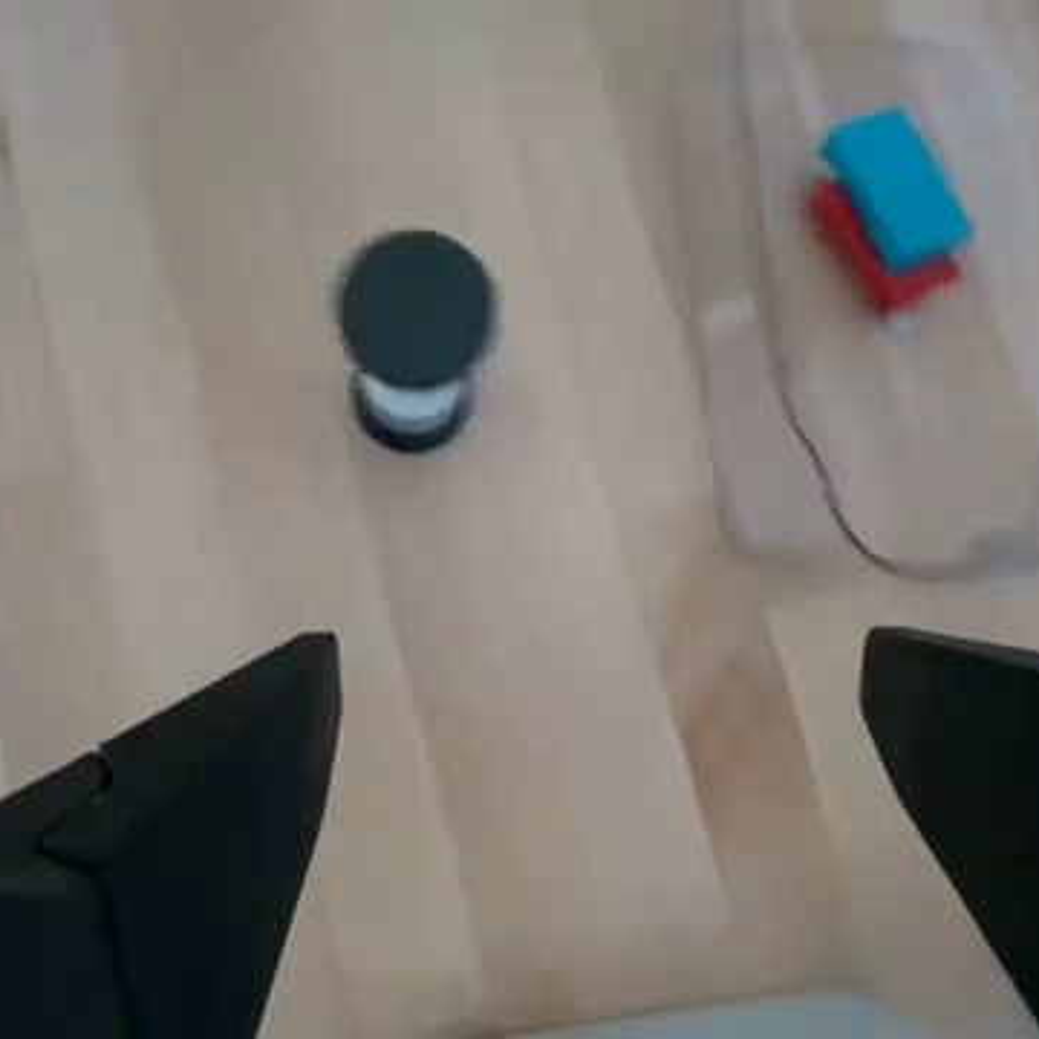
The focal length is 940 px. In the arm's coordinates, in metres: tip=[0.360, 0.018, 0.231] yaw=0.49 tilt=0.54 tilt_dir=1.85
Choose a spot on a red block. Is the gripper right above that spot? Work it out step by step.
Red block: pixel (896, 290)
Going straight down, the gripper lands at: (471, 670)
Offset right in the image ≈ 0.166 m
Offset up in the image ≈ 0.150 m
Image right, in the arm's axes = (cos(yaw), sin(yaw)) = (cos(0.49), sin(0.49)) = (0.882, 0.471)
Image up, in the arm's axes = (-sin(yaw), cos(yaw)) = (-0.471, 0.882)
Move = offset right × image right + offset up × image up = 0.166 × (0.882, 0.471) + 0.150 × (-0.471, 0.882) = (0.076, 0.210) m
New position = tip + move = (0.360, 0.018) + (0.076, 0.210) = (0.436, 0.228) m
Length of the move = √(0.076² + 0.210²) = 0.223 m
Lined up (within 0.02 m)? 0.223 ≥ 0.02, so no
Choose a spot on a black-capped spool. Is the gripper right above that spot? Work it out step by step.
Black-capped spool: pixel (417, 301)
Going straight down, the gripper lands at: (471, 670)
Offset right in the image ≈ -0.024 m
Offset up in the image ≈ 0.104 m
Image right, in the arm's axes = (cos(yaw), sin(yaw)) = (cos(0.49), sin(0.49)) = (0.882, 0.471)
Image up, in the arm's axes = (-sin(yaw), cos(yaw)) = (-0.471, 0.882)
Move = offset right × image right + offset up × image up = -0.024 × (0.882, 0.471) + 0.104 × (-0.471, 0.882) = (-0.070, 0.080) m
New position = tip + move = (0.360, 0.018) + (-0.070, 0.080) = (0.290, 0.098) m
Length of the move = √((-0.070)² + 0.080²) = 0.106 m
Lined up (within 0.02 m)? 0.106 ≥ 0.02, so no
